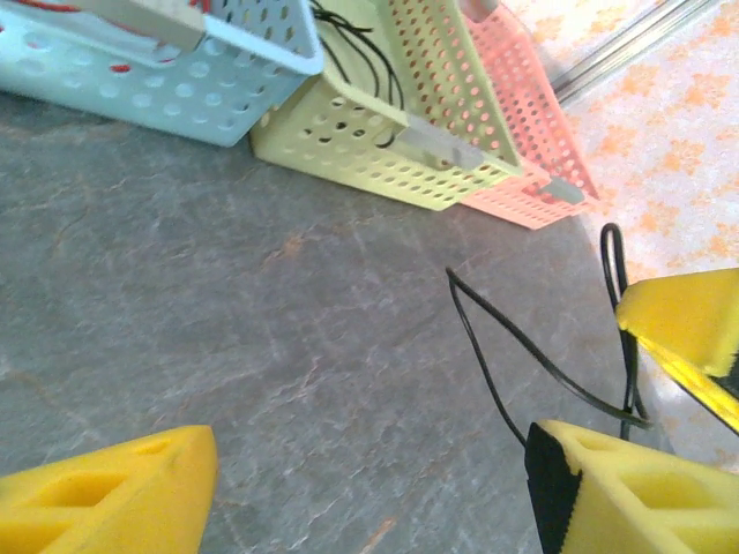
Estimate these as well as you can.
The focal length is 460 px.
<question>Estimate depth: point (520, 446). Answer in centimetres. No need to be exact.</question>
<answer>35cm.</answer>
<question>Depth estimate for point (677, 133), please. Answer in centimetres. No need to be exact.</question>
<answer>67cm.</answer>
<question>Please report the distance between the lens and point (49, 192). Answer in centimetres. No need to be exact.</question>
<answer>20cm.</answer>
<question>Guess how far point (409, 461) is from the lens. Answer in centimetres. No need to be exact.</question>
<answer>27cm.</answer>
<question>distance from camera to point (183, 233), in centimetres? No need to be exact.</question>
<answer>23cm.</answer>
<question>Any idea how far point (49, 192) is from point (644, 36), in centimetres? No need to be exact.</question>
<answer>81cm.</answer>
